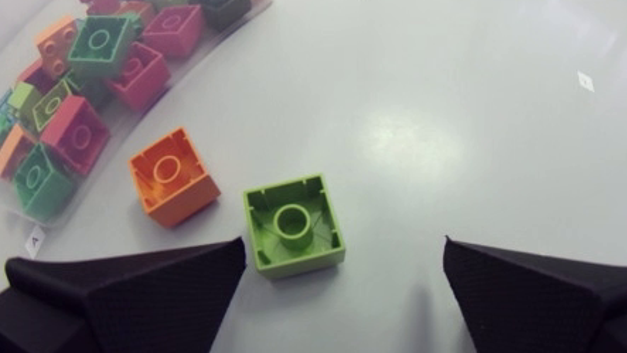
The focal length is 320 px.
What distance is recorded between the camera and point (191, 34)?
0.552 feet

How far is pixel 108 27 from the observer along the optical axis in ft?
0.37

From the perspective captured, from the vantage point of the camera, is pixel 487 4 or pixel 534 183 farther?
pixel 487 4

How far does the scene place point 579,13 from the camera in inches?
8.94

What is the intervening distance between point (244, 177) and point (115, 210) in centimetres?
7.3

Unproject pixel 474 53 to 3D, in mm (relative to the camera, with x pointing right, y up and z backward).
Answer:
(108, 83, -185)

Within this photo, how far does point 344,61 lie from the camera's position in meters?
0.18

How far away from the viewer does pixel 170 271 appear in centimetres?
6.6

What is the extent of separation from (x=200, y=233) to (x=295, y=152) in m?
0.06

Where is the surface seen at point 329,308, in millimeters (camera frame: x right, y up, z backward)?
(5, -52, -119)

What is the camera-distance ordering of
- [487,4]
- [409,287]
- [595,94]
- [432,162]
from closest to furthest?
[409,287]
[432,162]
[595,94]
[487,4]

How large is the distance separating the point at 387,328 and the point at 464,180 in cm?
7.8

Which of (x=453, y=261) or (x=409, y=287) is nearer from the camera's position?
(x=453, y=261)

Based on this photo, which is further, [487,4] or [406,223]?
[487,4]

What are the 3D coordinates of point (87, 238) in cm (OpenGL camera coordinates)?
(-12.0, -3.3, -13.6)

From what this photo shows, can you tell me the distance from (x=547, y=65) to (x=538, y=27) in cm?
5.8

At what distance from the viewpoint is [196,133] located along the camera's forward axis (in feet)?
0.53

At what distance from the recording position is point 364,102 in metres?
0.17

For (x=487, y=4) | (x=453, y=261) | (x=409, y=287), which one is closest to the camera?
(x=453, y=261)

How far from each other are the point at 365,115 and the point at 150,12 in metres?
0.12

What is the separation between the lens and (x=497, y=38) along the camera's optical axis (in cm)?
19.4

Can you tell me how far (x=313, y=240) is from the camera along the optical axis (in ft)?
0.40

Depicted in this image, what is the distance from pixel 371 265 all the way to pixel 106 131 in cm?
14.9
